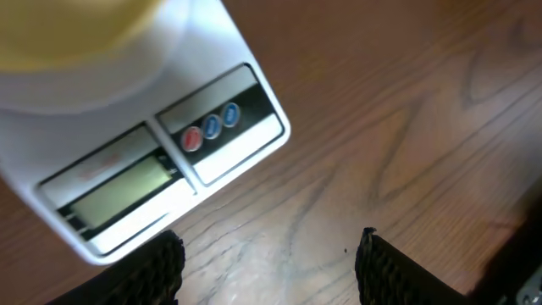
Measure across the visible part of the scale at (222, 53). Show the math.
Actual size: about 15.2 cm
Edges: (16, 192), (251, 54)
Size in the image = sqrt((251 - 16)^2 + (192 - 54)^2) = 273 px
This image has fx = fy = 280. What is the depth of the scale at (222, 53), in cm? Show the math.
Distance from the camera = focal length * actual size / size in the image = 280 * 15.2 / 273 = 15.6 cm
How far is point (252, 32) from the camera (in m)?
0.201
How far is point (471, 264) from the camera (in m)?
0.277
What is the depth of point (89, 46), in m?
0.130
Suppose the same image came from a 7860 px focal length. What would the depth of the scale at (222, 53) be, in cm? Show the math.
Distance from the camera = focal length * actual size / size in the image = 7860 * 15.2 / 273 = 437.6 cm
